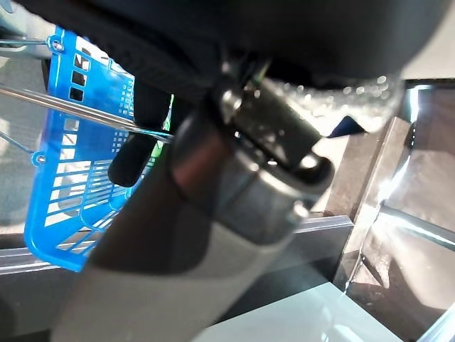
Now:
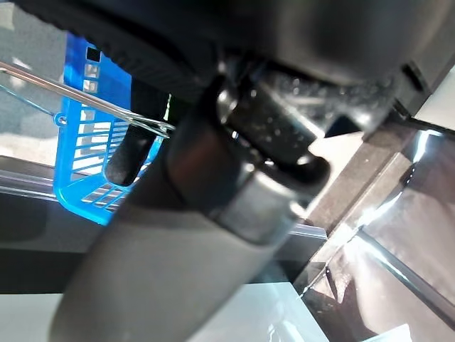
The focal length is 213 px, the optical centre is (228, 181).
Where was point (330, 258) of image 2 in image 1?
[362, 243]
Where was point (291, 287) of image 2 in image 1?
[333, 286]
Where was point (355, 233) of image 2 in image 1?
[378, 210]
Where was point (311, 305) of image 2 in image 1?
[358, 299]
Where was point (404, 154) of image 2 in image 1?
[401, 117]
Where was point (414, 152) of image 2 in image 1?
[409, 112]
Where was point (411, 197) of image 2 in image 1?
[421, 157]
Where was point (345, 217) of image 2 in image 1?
[364, 197]
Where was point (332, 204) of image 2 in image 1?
[346, 188]
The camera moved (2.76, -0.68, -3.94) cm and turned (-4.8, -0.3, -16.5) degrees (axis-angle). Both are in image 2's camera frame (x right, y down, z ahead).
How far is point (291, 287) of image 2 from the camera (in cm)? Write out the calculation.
Same point in image 1: (333, 286)
Lens distortion: small
Without the rotation = (333, 286) rotated by (4.8, 0.3, 16.5) degrees = (300, 289)
Shift in x = 300 − 291 = 9 px, too small to triangulate
Depth ≈ 103.6 cm
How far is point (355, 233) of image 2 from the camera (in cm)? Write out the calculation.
Same point in image 1: (378, 210)
Lens distortion: small
Without the rotation = (378, 210) rotated by (4.8, 0.3, 16.5) degrees = (366, 233)
Shift in x = 366 − 355 = 11 px
Pixels from centre = 366 − 228 = 138 px
Depth = (focal length × move right − pixels from centre × move ahead) ÷ shift = (213 × 2.76 − 138 × (-3.94)) ÷ 11 = (587.88 − (-543.72)) ÷ 11 = 1131.6 ÷ 11 = 102.9 cm
